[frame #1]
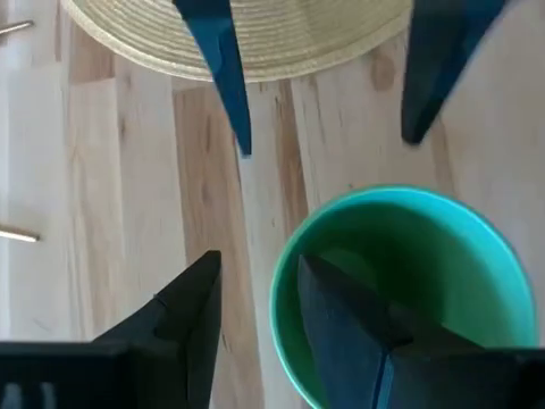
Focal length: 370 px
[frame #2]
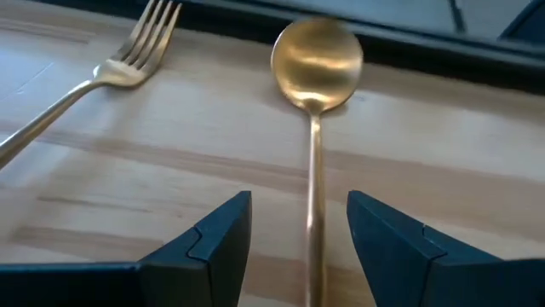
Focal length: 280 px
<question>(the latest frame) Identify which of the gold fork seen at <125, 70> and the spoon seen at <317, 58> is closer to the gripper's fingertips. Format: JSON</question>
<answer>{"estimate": "spoon"}</answer>
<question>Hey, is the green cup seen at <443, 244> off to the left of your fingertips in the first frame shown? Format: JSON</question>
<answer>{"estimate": false}</answer>
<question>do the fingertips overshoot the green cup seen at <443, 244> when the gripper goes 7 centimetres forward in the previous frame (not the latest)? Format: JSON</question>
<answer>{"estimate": true}</answer>
